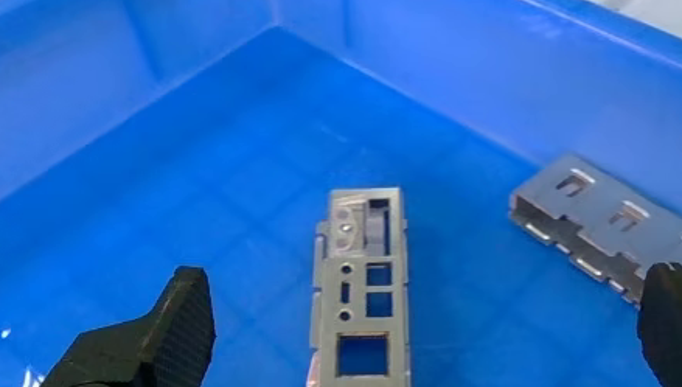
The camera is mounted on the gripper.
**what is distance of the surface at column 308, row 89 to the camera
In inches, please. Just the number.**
12.8

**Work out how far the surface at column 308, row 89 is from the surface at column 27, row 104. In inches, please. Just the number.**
4.7

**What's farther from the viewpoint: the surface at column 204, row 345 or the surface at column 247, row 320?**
surface at column 247, row 320

